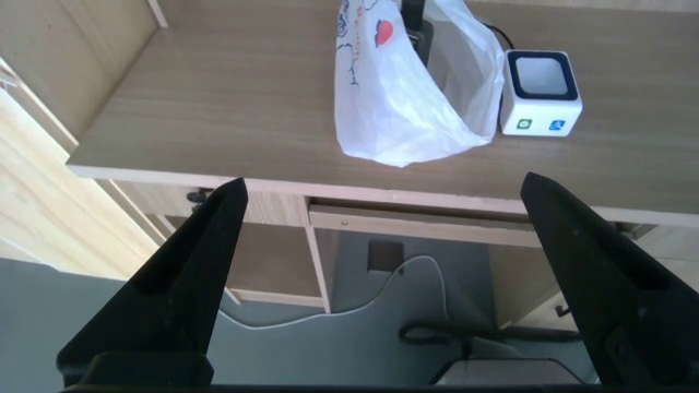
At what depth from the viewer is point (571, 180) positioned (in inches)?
18.34

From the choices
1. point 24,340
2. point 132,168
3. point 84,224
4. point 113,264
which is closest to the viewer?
point 132,168

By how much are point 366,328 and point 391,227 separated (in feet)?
1.850

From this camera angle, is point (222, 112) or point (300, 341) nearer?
point (222, 112)

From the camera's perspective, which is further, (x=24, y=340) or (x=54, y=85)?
(x=24, y=340)

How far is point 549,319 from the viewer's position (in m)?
0.891

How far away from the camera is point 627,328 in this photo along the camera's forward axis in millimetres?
79

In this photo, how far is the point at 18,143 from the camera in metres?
0.516

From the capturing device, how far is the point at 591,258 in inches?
3.58

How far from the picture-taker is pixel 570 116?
0.471 metres

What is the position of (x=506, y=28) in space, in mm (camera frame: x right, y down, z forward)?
(293, -321, 661)

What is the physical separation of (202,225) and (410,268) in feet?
3.527

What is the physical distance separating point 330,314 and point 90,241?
25.02 inches

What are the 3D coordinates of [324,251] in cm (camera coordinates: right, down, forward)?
(-5.0, 10.9, 78.6)

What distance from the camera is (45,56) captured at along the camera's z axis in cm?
45.9

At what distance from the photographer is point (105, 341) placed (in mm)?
71

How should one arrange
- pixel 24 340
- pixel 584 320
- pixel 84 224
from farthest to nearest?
pixel 24 340
pixel 84 224
pixel 584 320

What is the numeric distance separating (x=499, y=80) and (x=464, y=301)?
2.606 feet

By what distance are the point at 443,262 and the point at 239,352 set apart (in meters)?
0.662

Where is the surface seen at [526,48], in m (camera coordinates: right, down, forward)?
(0.313, -0.268, 0.623)

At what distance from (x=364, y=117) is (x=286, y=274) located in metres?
0.680

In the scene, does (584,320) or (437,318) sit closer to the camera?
(584,320)

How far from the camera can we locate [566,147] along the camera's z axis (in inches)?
19.58
